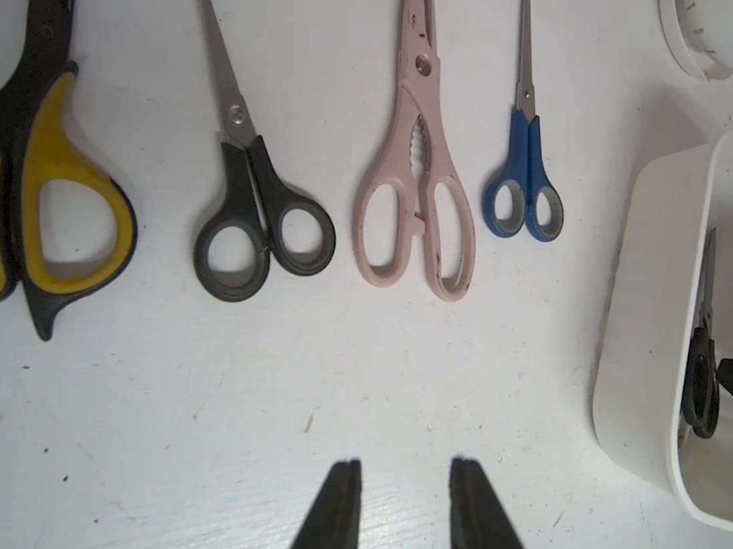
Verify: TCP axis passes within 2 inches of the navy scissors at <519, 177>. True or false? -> False.
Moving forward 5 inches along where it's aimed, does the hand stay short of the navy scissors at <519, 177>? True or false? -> True.
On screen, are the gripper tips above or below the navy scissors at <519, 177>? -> Below.
